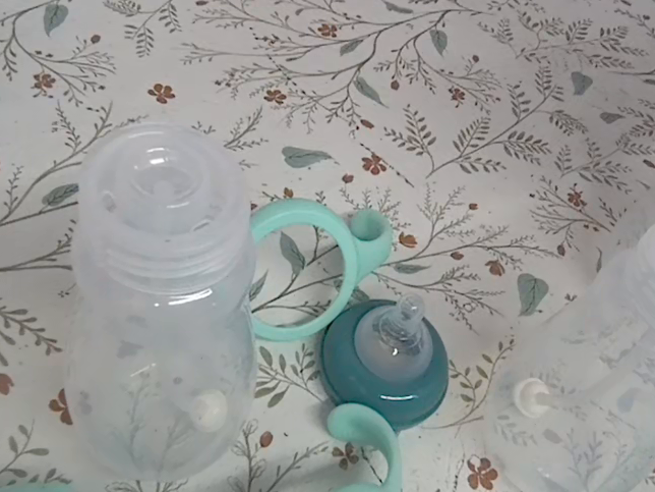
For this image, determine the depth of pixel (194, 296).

8.3 inches

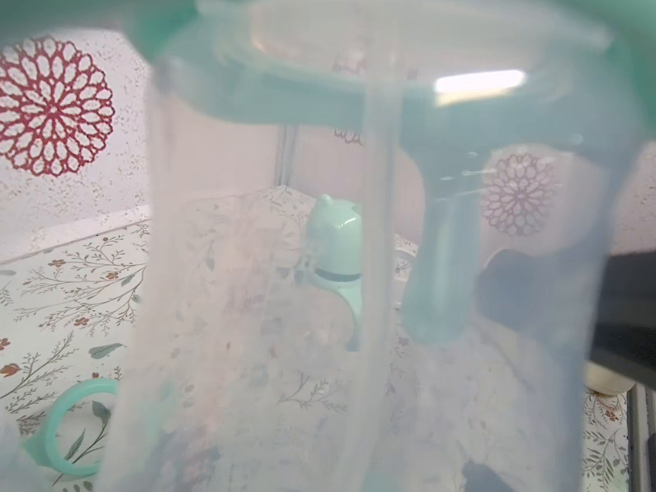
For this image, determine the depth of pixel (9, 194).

20.3 inches

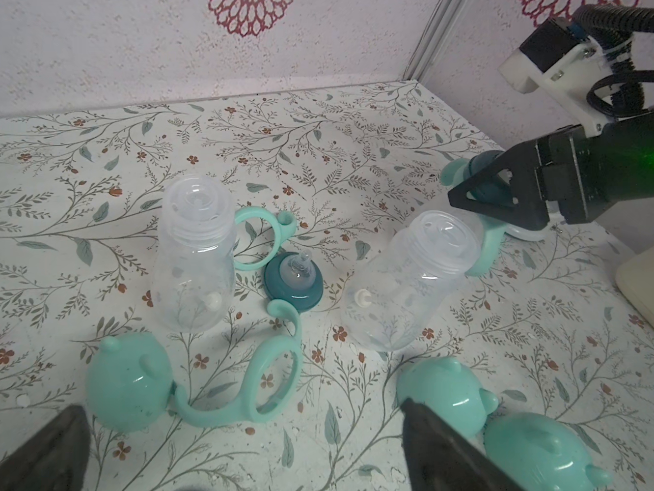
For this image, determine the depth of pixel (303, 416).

11.6 inches

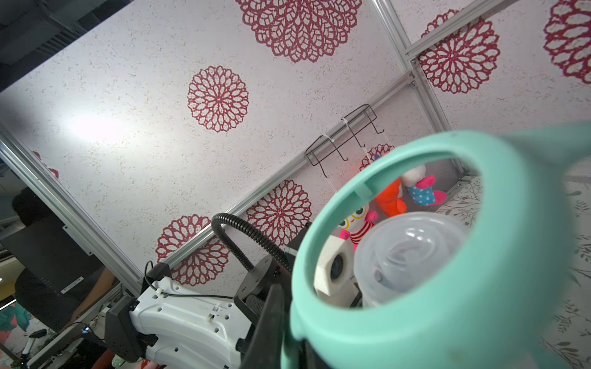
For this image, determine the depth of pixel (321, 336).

2.6 inches

